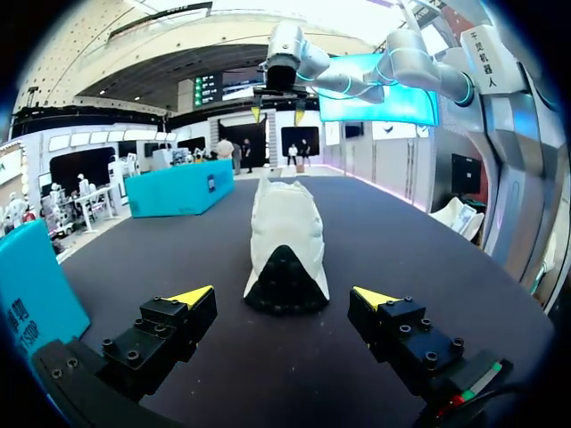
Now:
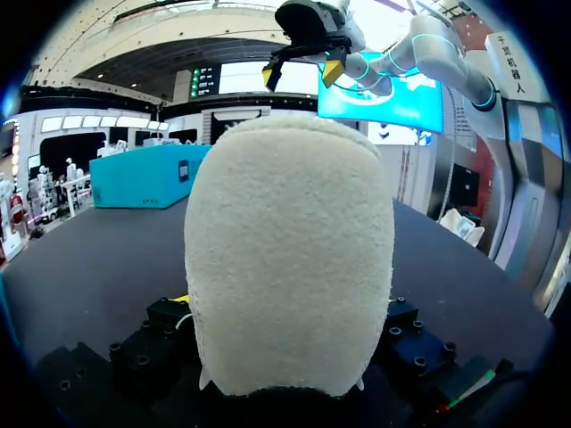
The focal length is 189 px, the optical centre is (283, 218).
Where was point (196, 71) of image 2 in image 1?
[198, 80]
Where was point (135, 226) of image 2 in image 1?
[179, 228]
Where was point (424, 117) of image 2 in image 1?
[419, 112]
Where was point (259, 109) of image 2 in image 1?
[264, 112]
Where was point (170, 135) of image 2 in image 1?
[179, 145]
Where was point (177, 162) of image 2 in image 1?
[205, 177]
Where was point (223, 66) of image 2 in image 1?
[224, 73]
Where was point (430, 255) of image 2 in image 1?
[404, 236]
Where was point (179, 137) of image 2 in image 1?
[188, 146]
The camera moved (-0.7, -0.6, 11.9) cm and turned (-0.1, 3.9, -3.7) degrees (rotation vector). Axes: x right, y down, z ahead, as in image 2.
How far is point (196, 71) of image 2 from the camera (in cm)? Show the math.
Same point in image 1: (198, 80)
Lens distortion: too large to triangulate
Depth by eye ≈ 436.6 cm
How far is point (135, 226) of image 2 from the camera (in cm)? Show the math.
Same point in image 1: (179, 228)
Lens distortion: too large to triangulate
Depth by eye ≈ 26.3 cm
